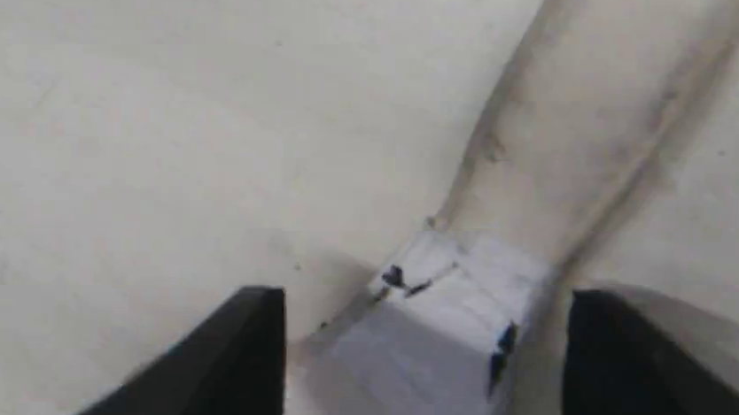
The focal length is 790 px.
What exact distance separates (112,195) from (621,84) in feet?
0.343

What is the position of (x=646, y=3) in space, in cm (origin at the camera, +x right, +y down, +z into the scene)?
(3.9, -2.8, 10.8)

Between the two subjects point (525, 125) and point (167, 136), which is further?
point (167, 136)

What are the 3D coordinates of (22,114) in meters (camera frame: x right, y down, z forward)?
(-0.074, -0.020, 0.173)

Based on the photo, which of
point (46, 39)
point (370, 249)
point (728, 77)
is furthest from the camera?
point (46, 39)

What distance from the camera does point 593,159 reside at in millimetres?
114

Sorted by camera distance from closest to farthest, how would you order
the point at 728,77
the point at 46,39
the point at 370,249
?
the point at 728,77 < the point at 370,249 < the point at 46,39

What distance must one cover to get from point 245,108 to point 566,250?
0.066 meters

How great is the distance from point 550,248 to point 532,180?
0.41 inches

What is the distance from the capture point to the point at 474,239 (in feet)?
0.398

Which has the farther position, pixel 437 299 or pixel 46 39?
pixel 46 39

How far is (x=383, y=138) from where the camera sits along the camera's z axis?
0.138 m

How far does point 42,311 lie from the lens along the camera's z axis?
176 millimetres

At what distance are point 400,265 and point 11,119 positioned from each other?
0.098 meters

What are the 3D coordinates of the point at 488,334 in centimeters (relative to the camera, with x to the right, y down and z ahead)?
(1.8, 1.9, 12.1)

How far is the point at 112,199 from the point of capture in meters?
0.165

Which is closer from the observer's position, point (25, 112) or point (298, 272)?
point (298, 272)

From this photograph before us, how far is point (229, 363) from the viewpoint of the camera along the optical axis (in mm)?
93

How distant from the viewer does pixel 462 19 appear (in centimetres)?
13.0

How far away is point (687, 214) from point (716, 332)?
0.060 ft

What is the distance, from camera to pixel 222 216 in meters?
0.154

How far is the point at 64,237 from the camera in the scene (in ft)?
0.562
